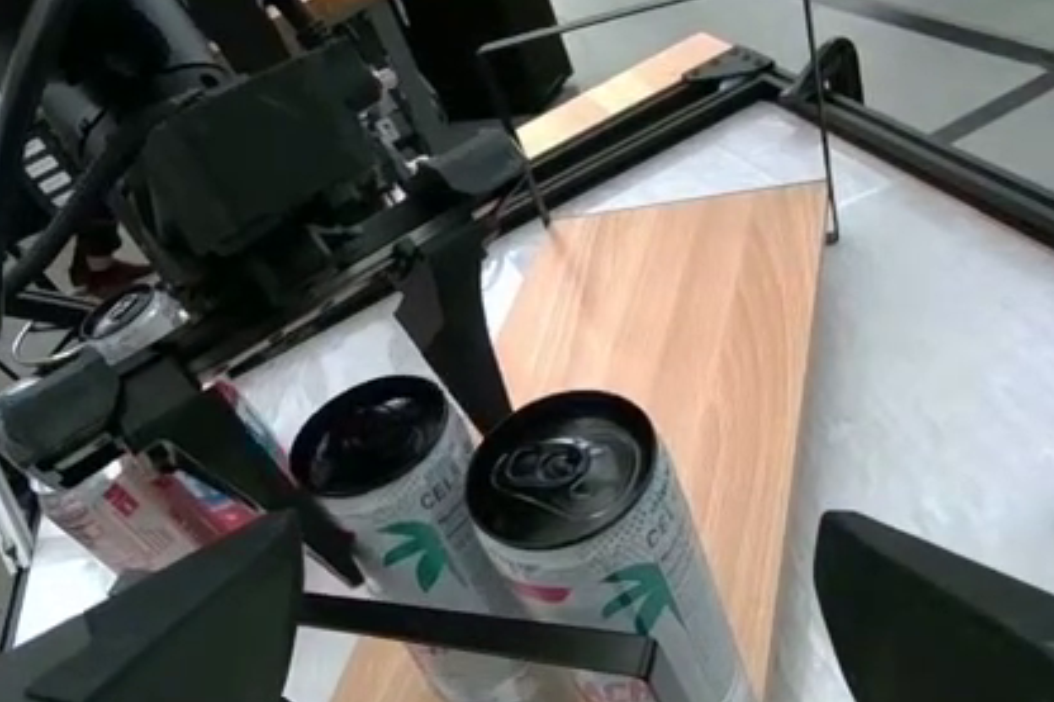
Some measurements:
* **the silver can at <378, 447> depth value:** 25cm
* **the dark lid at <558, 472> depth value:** 22cm
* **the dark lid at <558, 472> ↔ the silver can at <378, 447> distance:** 6cm
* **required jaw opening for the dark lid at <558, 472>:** 5cm
